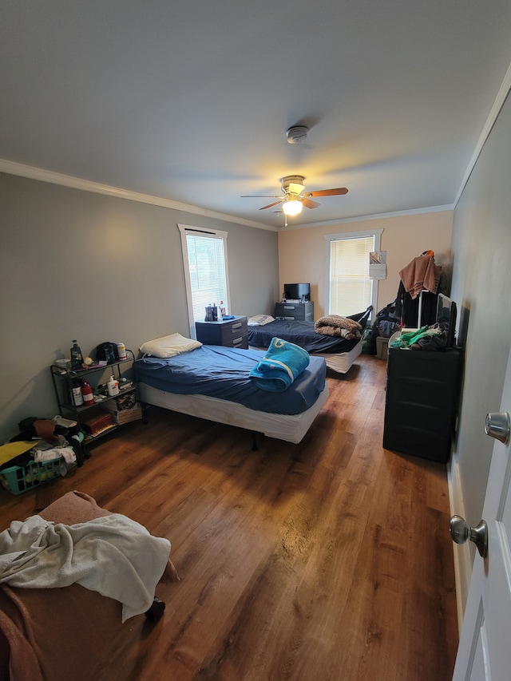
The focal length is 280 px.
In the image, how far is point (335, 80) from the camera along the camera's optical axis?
4.63 ft

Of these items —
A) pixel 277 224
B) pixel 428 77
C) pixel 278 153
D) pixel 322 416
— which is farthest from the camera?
pixel 277 224

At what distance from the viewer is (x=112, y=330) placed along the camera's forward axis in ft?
10.0

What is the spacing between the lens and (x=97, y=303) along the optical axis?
290 centimetres

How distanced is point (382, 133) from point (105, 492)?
3.31 meters

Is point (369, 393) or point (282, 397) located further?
point (369, 393)

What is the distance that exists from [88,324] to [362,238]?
465 centimetres

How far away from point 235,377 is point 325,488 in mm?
1141

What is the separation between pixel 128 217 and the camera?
10.2 ft

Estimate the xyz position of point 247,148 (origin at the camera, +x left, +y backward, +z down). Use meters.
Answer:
(0.06, -2.13, -1.46)

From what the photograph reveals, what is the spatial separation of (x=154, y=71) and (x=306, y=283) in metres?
4.84

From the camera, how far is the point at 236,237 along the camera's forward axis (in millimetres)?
4777

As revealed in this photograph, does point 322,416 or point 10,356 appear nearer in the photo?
point 10,356

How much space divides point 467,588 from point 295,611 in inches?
30.6

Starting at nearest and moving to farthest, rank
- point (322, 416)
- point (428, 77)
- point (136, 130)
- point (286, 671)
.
point (286, 671) → point (428, 77) → point (136, 130) → point (322, 416)

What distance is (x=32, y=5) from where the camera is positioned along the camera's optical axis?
0.96 metres

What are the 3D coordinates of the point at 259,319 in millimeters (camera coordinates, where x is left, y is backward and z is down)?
(-80, -5109, -378)

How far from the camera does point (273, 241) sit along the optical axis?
5.85 m

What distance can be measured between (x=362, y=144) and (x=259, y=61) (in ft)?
3.95

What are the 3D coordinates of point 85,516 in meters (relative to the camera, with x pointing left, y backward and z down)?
(0.81, -1.33, 0.84)

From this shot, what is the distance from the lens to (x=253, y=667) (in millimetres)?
1145

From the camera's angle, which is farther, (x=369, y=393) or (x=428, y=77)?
(x=369, y=393)

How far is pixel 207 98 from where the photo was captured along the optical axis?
1.52 meters
